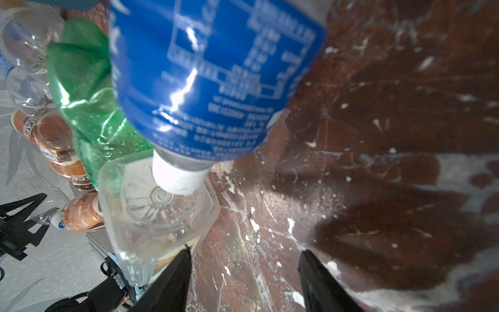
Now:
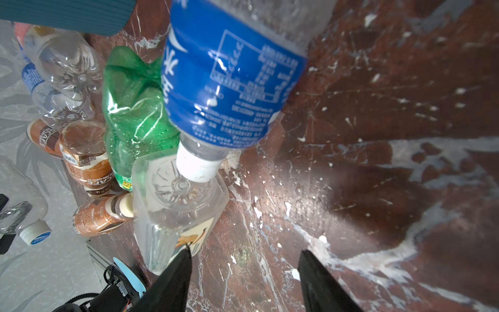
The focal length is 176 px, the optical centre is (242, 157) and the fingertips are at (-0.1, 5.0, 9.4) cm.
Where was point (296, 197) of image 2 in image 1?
[301, 213]
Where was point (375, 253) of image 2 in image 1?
[400, 292]
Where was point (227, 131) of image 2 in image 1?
[204, 140]
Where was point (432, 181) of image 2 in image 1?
[496, 215]
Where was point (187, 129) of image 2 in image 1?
[149, 137]
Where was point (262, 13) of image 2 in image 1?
out of view
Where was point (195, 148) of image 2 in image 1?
[171, 156]
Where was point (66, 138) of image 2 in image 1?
[41, 131]
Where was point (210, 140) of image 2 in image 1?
[181, 152]
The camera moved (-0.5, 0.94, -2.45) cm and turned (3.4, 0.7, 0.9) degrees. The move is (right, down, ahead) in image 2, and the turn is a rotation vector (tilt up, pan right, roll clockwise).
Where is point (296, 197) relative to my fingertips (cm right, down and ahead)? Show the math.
Match in image 1: (301, 213)
Lens distortion: small
Corrected for the turn = (301, 213) rotated by (-3.4, -0.7, -0.9) degrees = (301, 224)
Disparity in y = 224 − 197 = 27 px
Pixels from centre = 224 − 157 = 67 px
Depth = (focal length × move down − pixels from centre × move ahead) ÷ disparity = (176 × 0.94 − 67 × (-2.45)) ÷ 27 = (165.44 − (-164.15)) ÷ 27 = 329.59 ÷ 27 = 12.2 cm
Right of the camera ≈ 3.7 cm
Down from the camera ≈ 2.6 cm
Offset = (right, down, depth) − fingertips = (3.7, 2.6, 12.2) − (-0.1, 5.0, 9.4) = (3.8, -2.4, 2.8) cm
Between the fingers? no
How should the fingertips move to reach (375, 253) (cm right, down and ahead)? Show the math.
Match in image 1: (400, 292)
Lens distortion: small
Corrected for the turn = (400, 292) rotated by (-3.4, -0.7, -0.9) degrees = (406, 305)
Disparity in y = 305 − 253 = 52 px
Pixels from centre = 305 − 157 = 148 px
Depth = (focal length × move down − pixels from centre × move ahead) ÷ disparity = (176 × 0.94 − 148 × (-2.45)) ÷ 52 = (165.44 − (-362.6)) ÷ 52 = 528.04 ÷ 52 = 10.2 cm
Right of the camera ≈ 7.7 cm
Down from the camera ≈ 5.2 cm
Offset = (right, down, depth) − fingertips = (7.7, 5.2, 10.2) − (-0.1, 5.0, 9.4) = (7.8, 0.2, 0.8) cm
Between the fingers? no
